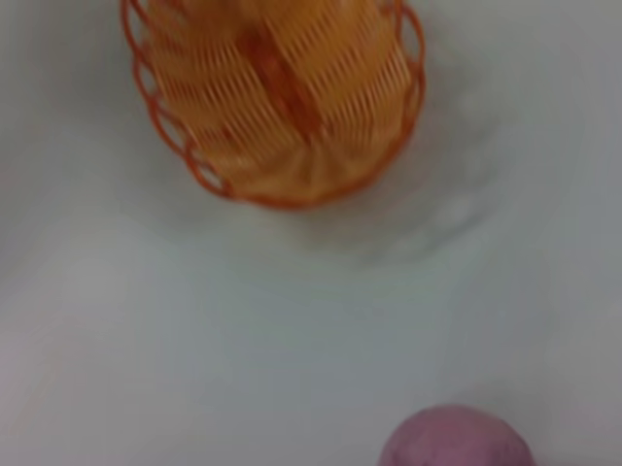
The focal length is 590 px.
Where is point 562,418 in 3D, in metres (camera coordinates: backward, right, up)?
(-0.263, 0.108, -0.082)

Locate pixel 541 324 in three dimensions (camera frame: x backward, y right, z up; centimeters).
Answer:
(-27.8, 10.5, -4.2)

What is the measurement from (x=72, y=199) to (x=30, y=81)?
9.5 cm

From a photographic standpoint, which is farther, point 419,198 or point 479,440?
point 419,198

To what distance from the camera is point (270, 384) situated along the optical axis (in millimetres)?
293

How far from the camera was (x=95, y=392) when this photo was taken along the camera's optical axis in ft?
1.016

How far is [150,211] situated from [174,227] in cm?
1.9

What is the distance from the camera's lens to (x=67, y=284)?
0.333 meters

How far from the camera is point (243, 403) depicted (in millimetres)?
293

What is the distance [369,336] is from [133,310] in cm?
12.9

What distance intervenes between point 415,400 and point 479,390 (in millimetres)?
30

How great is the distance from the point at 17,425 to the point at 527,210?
286mm

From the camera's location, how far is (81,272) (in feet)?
1.097

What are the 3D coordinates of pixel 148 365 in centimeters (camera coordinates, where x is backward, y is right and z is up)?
(-30.9, -8.8, -6.9)

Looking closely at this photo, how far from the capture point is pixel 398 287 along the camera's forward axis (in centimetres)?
29.6

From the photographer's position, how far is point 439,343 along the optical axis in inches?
11.19

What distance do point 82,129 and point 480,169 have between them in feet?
0.782

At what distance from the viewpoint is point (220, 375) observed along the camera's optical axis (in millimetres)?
300

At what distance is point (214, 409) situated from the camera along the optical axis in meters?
0.295

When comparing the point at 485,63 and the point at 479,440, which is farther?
the point at 485,63
